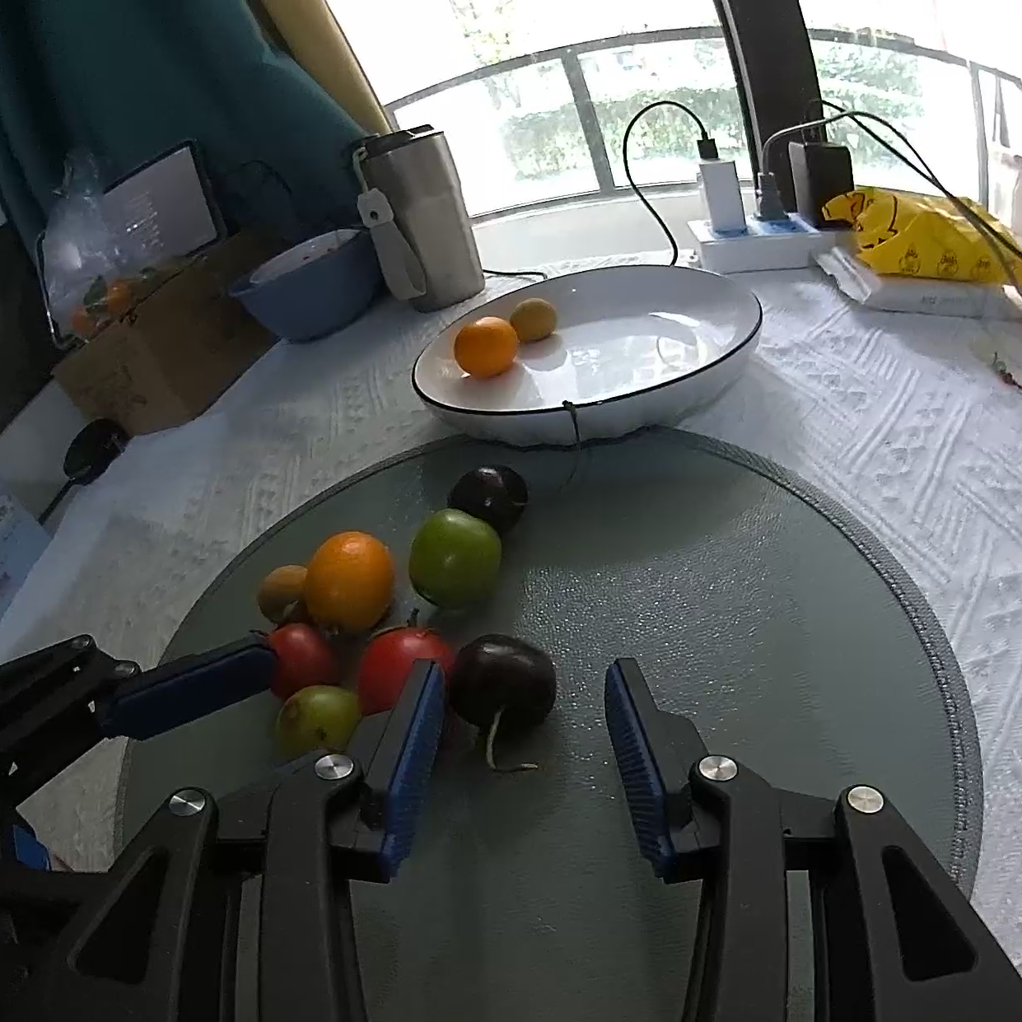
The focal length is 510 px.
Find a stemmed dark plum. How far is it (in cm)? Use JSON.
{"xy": [502, 679], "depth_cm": 12.4}
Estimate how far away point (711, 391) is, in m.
0.190
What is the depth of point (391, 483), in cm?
23.8
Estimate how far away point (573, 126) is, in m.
1.377
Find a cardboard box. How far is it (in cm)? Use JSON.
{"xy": [150, 362], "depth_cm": 35.6}
